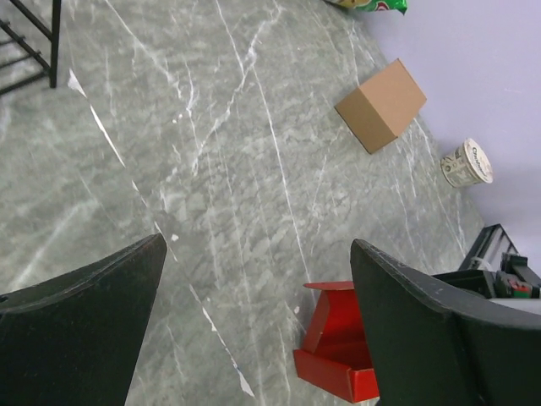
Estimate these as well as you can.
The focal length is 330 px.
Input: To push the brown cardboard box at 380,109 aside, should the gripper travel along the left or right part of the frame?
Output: right
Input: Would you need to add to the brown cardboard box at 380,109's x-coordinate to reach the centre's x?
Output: no
